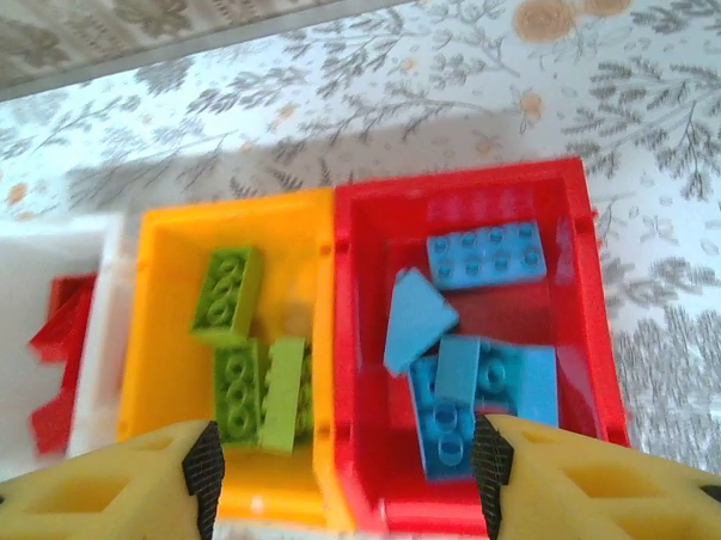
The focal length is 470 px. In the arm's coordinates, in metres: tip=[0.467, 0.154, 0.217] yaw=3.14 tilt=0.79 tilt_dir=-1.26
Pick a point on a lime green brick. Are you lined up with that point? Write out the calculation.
Lime green brick: pixel (225, 306)
Spot straight below the gripper: (440, 418)
Gap right in the picture: about -0.129 m
Gap up in the picture: about 0.069 m
Picture right, in the arm's axes = (cos(yaw), sin(yaw)) = (cos(3.14), sin(3.14)) = (-1.000, 0.002)
Picture up, in the arm's axes = (-sin(yaw), cos(yaw)) = (-0.002, -1.000)
Move = gap right * picture right + gap up * picture up = -0.129 * (-1.000, 0.002) + 0.069 * (-0.002, -1.000) = (0.129, -0.069) m
New position = tip + move = (0.467, 0.154) + (0.129, -0.069) = (0.596, 0.085) m
Length of the move = sqrt(0.129^2 + (-0.069)^2) = 0.146 m
Lined up (within 0.02 m)? 0.146 >= 0.02, so no
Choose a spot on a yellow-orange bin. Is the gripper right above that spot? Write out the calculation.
Yellow-orange bin: pixel (294, 489)
Spot straight below the gripper: (440, 418)
Gap right in the picture: about -0.078 m
Gap up in the picture: about -0.036 m
Picture right, in the arm's axes = (cos(yaw), sin(yaw)) = (cos(3.14), sin(3.14)) = (-1.000, 0.002)
Picture up, in the arm's axes = (-sin(yaw), cos(yaw)) = (-0.002, -1.000)
Move = gap right * picture right + gap up * picture up = -0.078 * (-1.000, 0.002) + (-0.036) * (-0.002, -1.000) = (0.078, 0.036) m
New position = tip + move = (0.467, 0.154) + (0.078, 0.036) = (0.545, 0.190) m
Length of the move = sqrt(0.078^2 + 0.036^2) = 0.086 m
Lined up (within 0.02 m)? 0.086 >= 0.02, so no
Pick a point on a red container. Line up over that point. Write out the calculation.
Red container: pixel (388, 219)
Spot straight below the gripper: (440, 418)
Gap right in the picture: about -0.018 m
Gap up in the picture: about 0.108 m
Picture right, in the arm's axes = (cos(yaw), sin(yaw)) = (cos(3.14), sin(3.14)) = (-1.000, 0.002)
Picture up, in the arm's axes = (-sin(yaw), cos(yaw)) = (-0.002, -1.000)
Move = gap right * picture right + gap up * picture up = -0.018 * (-1.000, 0.002) + 0.108 * (-0.002, -1.000) = (0.018, -0.108) m
New position = tip + move = (0.467, 0.154) + (0.018, -0.108) = (0.485, 0.046) m
Length of the move = sqrt(0.018^2 + (-0.108)^2) = 0.109 m
Lined up before moving (within 0.02 m)? 0.109 >= 0.02, so no
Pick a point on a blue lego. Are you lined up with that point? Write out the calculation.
Blue lego: pixel (496, 255)
Spot straight below the gripper: (440, 418)
Gap right in the picture: about 0.039 m
Gap up in the picture: about 0.088 m
Picture right, in the arm's axes = (cos(yaw), sin(yaw)) = (cos(3.14), sin(3.14)) = (-1.000, 0.002)
Picture up, in the arm's axes = (-sin(yaw), cos(yaw)) = (-0.002, -1.000)
Move = gap right * picture right + gap up * picture up = 0.039 * (-1.000, 0.002) + 0.088 * (-0.002, -1.000) = (-0.039, -0.088) m
New position = tip + move = (0.467, 0.154) + (-0.039, -0.088) = (0.428, 0.066) m
Length of the move = sqrt((-0.039)^2 + (-0.088)^2) = 0.096 m
Lined up (within 0.02 m)? 0.096 >= 0.02, so no
